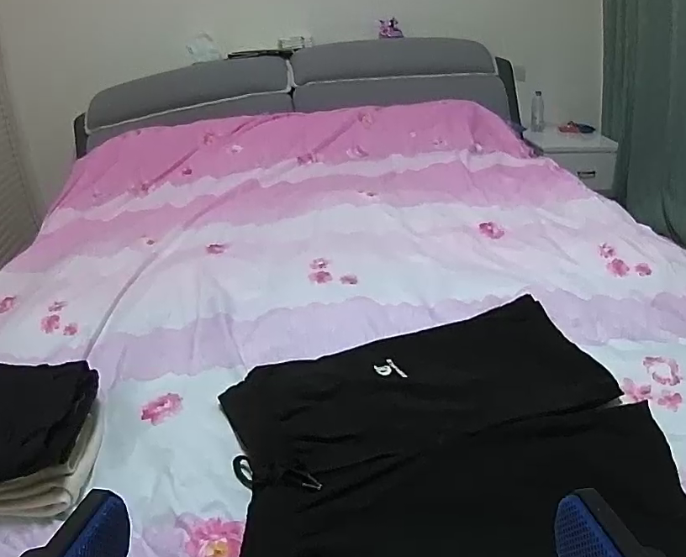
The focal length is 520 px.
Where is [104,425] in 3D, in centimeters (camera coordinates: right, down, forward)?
(-35.5, 20.9, 68.6)

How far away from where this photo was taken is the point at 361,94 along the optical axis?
6.519 feet

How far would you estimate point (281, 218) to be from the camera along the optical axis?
1.177 m

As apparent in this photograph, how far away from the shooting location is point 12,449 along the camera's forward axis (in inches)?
20.82

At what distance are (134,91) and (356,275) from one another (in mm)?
1640

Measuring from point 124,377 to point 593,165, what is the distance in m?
2.237

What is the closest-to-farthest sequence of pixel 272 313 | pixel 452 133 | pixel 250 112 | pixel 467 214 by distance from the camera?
pixel 272 313 < pixel 467 214 < pixel 452 133 < pixel 250 112

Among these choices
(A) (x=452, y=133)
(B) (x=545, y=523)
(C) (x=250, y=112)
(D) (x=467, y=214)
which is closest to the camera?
(B) (x=545, y=523)

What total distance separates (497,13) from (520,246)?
5.652 feet

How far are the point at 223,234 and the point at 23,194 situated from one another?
1772 millimetres

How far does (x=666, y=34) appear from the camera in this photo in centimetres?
162.5

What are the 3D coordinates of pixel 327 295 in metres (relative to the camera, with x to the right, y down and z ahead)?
(-0.026, 0.028, 0.868)

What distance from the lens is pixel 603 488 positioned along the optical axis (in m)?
0.507

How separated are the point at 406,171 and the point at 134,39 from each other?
5.106 ft

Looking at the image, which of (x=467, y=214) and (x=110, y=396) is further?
(x=467, y=214)

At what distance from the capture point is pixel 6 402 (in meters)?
0.620

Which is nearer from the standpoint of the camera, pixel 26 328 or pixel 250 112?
pixel 26 328

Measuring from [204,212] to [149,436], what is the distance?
73.5 cm

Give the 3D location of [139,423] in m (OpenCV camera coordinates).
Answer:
(-0.283, 0.196, 0.658)

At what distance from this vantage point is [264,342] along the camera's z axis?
797 millimetres

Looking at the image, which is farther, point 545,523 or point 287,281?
point 287,281

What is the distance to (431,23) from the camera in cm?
216.6

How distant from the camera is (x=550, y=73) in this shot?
229.3 cm
